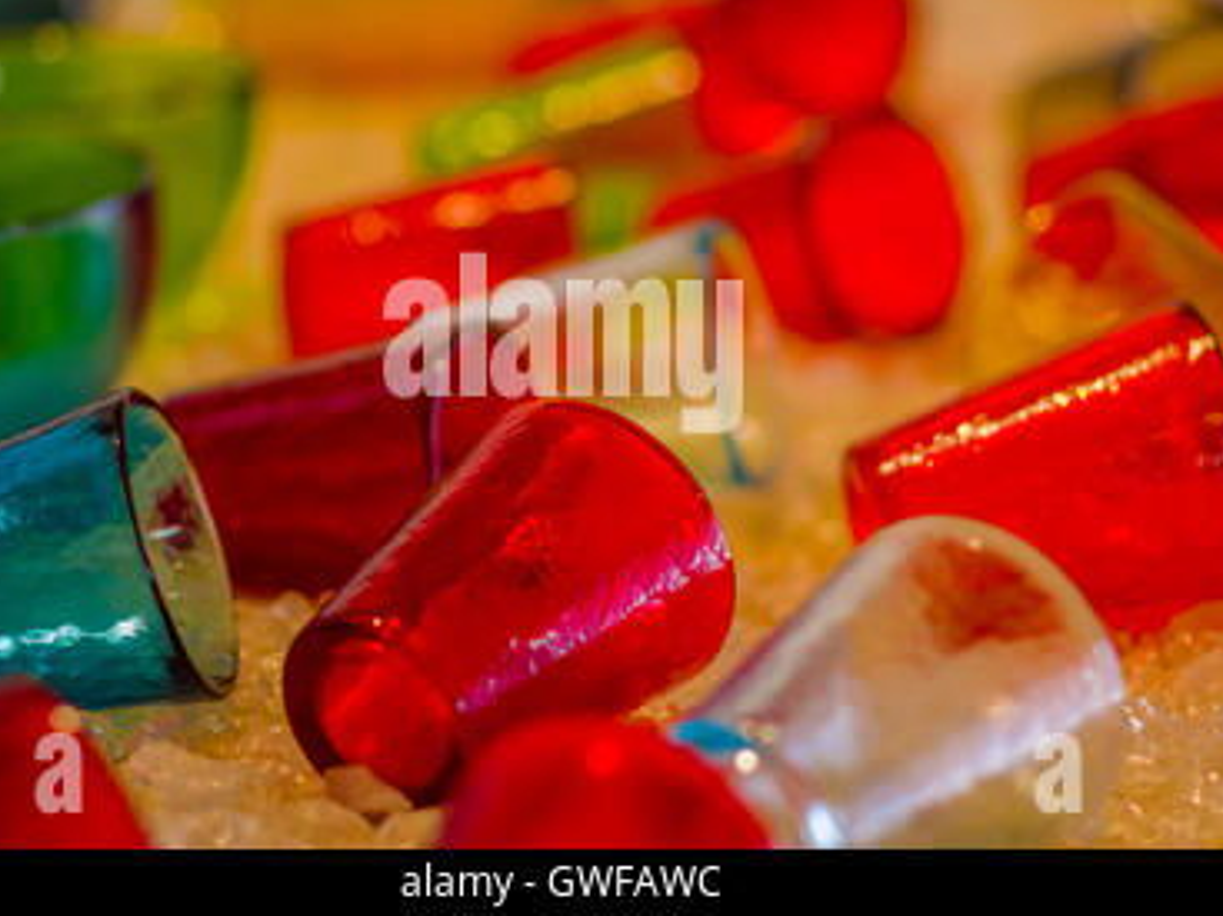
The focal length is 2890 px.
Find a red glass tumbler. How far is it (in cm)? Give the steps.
Position in the image: (514, 601)
Edge pixels: (298, 734), (698, 487)
Apparent size = √((698 - 298)² + (734 - 487)²) = 470 px
Real size ≈ 7.6 cm
Depth = focal length · real size / apparent size = 2890 · 7.6 / 470 = 46.7 cm
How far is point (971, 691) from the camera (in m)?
0.436
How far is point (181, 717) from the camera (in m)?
0.488
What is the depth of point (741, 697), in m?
0.447
